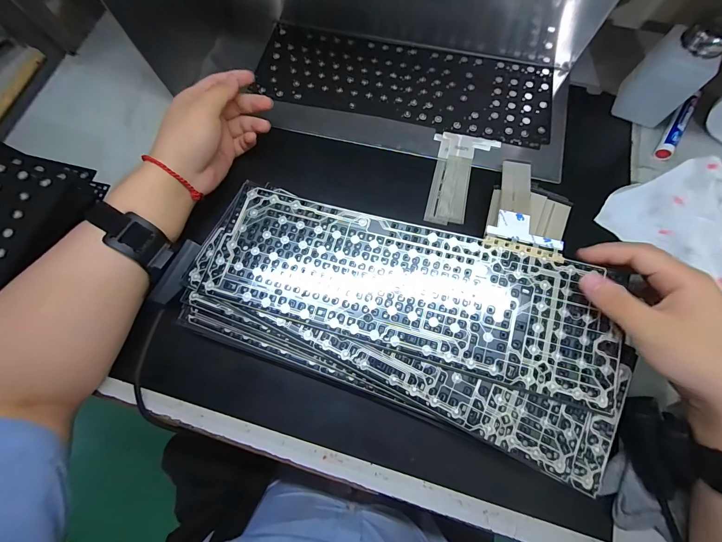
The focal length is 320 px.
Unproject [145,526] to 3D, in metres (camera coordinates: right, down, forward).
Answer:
(-0.398, 0.471, 0.589)

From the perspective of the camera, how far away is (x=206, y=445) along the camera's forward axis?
1.665 feet

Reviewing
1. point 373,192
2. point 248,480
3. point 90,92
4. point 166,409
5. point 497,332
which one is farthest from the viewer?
point 248,480

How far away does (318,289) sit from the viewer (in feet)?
0.983

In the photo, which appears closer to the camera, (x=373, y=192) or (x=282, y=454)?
(x=282, y=454)

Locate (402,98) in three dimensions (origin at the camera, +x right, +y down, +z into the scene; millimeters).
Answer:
(52, -218, 403)

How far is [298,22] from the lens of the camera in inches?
18.08

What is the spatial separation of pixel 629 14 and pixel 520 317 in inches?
19.82

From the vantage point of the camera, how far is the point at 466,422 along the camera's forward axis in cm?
26.3

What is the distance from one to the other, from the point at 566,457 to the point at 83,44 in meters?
0.747

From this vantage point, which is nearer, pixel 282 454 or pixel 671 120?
pixel 282 454

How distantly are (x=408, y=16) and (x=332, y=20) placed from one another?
110mm

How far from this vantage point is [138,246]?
285 millimetres

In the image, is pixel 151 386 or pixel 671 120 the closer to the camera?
pixel 151 386

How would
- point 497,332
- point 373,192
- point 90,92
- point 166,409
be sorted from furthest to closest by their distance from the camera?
point 90,92, point 373,192, point 166,409, point 497,332

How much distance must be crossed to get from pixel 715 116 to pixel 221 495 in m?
0.817

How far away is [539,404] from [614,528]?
0.133 meters

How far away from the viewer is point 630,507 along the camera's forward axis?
0.879 feet

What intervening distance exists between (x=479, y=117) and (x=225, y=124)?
0.980ft

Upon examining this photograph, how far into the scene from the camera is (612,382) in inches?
10.16

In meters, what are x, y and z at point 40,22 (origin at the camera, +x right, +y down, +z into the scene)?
(-0.416, -0.322, 0.415)

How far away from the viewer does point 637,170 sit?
37.3cm

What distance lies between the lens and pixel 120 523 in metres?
0.564
